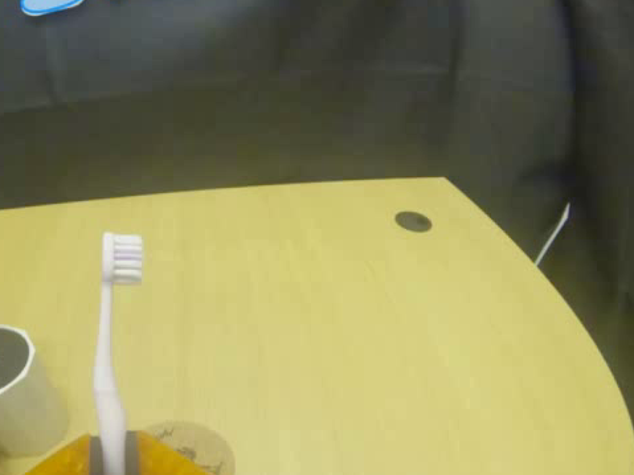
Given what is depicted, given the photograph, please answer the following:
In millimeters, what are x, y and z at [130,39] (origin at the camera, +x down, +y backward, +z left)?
(-348, -535, 243)

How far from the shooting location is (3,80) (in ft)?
1.70

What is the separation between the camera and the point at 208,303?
1.278ft

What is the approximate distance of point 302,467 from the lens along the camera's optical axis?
248 millimetres

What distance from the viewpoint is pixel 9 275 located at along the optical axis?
15.32 inches

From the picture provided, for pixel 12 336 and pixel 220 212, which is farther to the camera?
pixel 220 212

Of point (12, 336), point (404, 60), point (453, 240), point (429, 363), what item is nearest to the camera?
point (12, 336)

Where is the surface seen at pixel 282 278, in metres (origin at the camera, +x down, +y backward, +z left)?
(0.048, -0.440, 0.035)

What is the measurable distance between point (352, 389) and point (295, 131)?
46.9 cm

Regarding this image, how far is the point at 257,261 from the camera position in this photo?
46.7 centimetres

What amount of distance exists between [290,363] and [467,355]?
170mm

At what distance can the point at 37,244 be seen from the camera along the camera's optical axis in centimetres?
46.0

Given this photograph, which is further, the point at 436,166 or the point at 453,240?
the point at 436,166

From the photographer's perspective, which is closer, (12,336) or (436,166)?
(12,336)

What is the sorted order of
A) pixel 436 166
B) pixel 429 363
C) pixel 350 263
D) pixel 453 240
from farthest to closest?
1. pixel 436 166
2. pixel 453 240
3. pixel 350 263
4. pixel 429 363

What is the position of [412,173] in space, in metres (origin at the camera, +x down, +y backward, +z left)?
(-0.122, -0.736, -0.177)

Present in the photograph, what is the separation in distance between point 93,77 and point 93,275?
1.253 ft

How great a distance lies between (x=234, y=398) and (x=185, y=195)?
405 mm

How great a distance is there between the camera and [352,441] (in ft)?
0.90

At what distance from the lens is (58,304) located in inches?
14.05

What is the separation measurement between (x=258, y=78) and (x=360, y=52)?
17.1 cm

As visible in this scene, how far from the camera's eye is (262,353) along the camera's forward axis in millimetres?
340

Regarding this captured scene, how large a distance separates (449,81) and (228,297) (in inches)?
21.45
